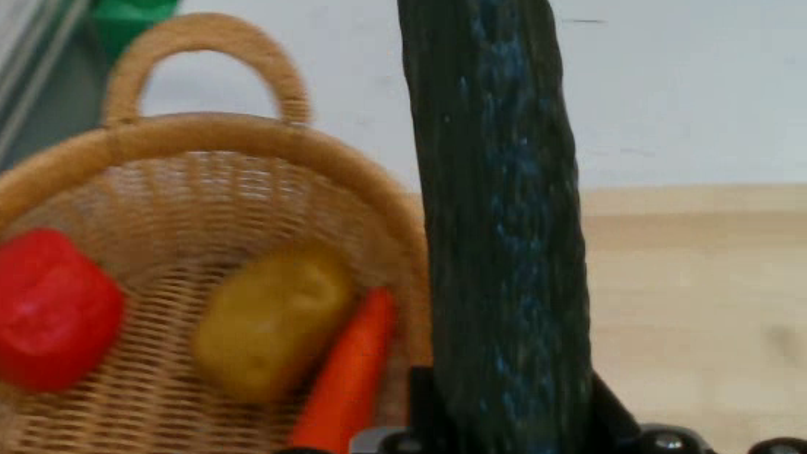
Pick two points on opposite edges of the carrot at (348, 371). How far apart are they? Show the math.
Actual size ≈ 2.6 cm
Edges: (326, 361), (378, 386)
Size in pixels = √((378 - 326)² + (386 - 361)²) = 58 px
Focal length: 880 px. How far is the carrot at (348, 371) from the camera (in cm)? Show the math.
Distance = focal length × actual size / size in pixels = 880 × 2.6 / 58 = 39.4 cm
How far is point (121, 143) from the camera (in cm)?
44.4
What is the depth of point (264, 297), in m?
0.401
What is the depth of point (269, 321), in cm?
39.5
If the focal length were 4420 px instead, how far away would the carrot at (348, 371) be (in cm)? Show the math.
Distance = focal length × actual size / size in pixels = 4420 × 2.6 / 58 = 198.1 cm
